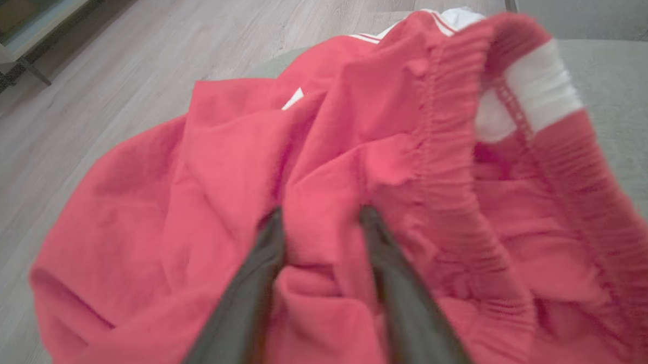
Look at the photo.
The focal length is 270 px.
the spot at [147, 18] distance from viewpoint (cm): 134
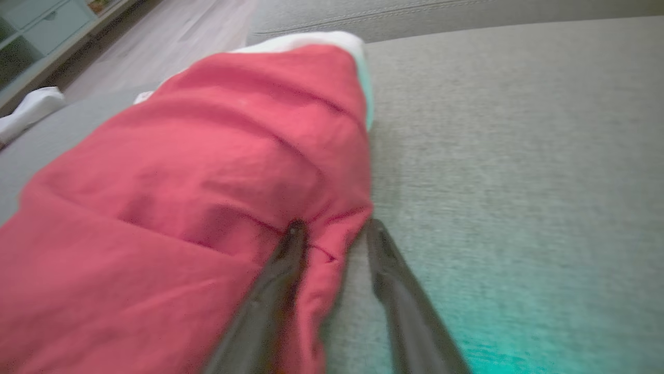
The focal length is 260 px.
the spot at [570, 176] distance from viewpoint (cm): 10
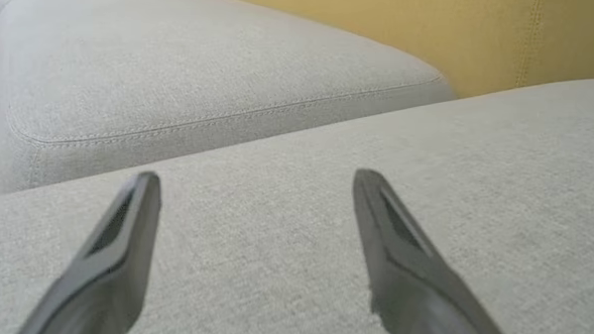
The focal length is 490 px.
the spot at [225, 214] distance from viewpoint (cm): 23
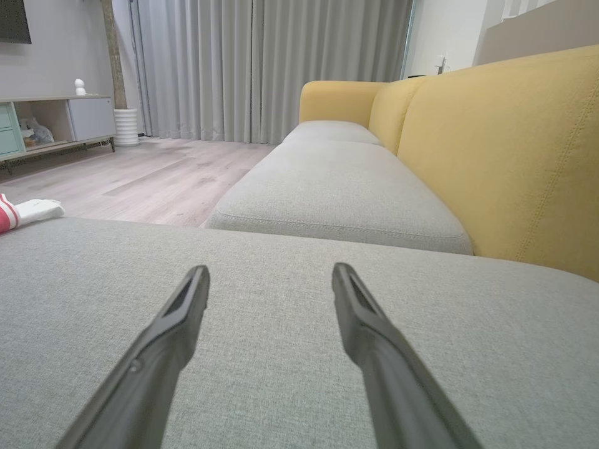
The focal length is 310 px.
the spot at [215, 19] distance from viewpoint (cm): 330
